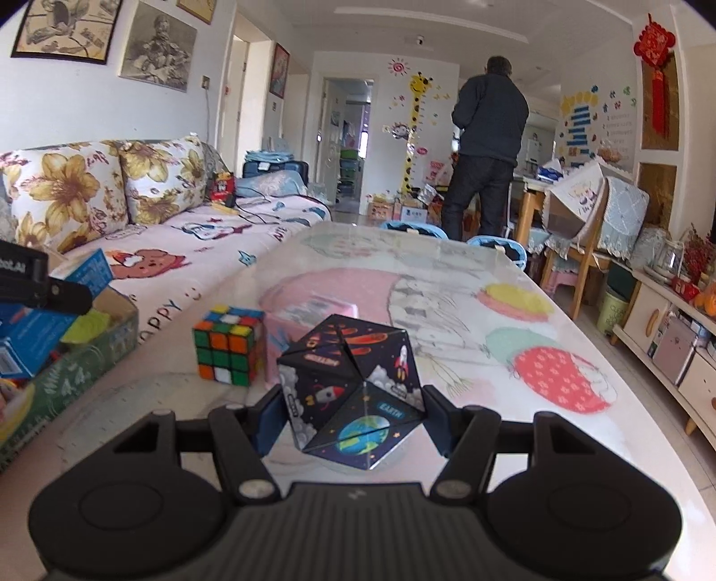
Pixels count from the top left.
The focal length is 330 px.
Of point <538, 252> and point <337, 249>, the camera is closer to point <337, 249>.
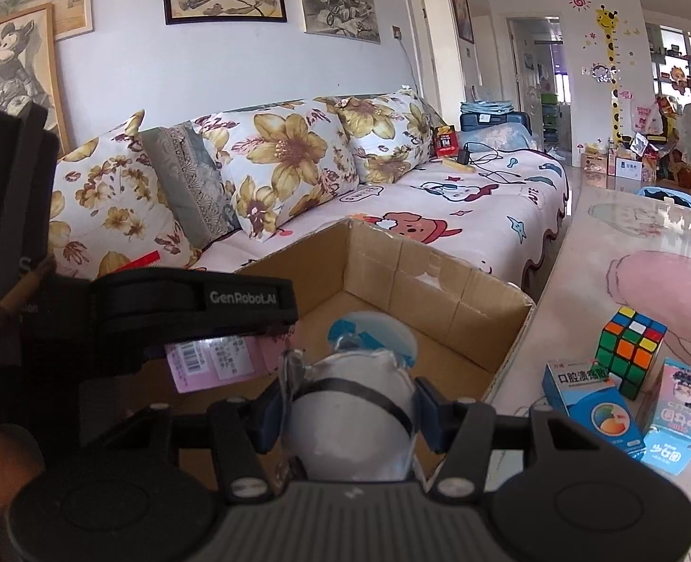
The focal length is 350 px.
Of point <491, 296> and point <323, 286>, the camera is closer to point <491, 296>.
